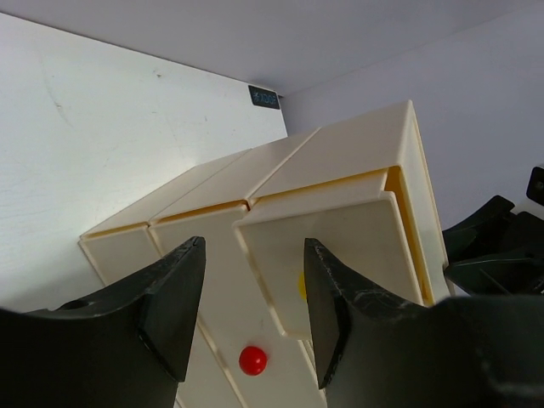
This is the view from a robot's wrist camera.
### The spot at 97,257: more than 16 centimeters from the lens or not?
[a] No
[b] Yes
b

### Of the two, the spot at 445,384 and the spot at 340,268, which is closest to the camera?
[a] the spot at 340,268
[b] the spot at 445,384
b

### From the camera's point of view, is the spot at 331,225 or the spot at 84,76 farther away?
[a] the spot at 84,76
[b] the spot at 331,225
a

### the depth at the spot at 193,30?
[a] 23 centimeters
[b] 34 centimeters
b

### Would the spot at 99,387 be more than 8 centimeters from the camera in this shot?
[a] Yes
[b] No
b

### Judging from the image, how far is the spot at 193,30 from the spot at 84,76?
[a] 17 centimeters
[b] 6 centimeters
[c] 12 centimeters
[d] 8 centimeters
c

